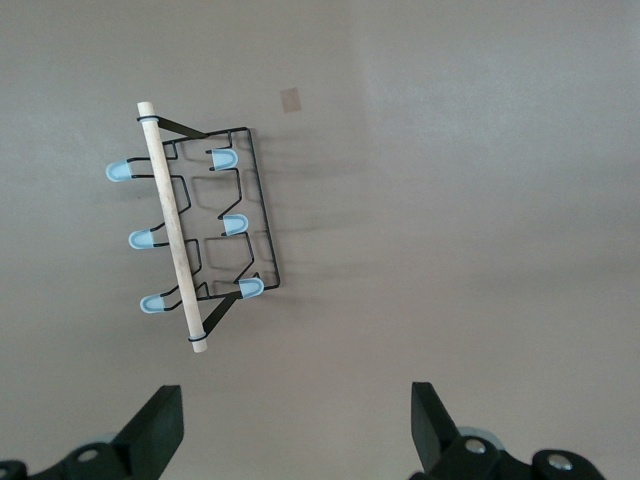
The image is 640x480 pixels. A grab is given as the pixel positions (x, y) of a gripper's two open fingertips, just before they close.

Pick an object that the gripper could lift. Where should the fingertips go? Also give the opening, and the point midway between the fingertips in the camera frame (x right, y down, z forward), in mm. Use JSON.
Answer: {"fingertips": [[152, 218], [154, 253]], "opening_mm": 39, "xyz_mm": [-190, -9, 434]}

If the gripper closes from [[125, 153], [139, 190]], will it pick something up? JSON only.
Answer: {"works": true}

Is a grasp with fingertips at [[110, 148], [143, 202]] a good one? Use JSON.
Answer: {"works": true}

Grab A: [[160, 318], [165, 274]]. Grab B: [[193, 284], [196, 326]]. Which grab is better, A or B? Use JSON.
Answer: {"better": "A", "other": "misses"}

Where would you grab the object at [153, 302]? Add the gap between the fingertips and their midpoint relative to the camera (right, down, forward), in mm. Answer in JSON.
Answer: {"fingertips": [[148, 276], [178, 319]], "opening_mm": 60, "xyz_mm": [-184, 62, 446]}

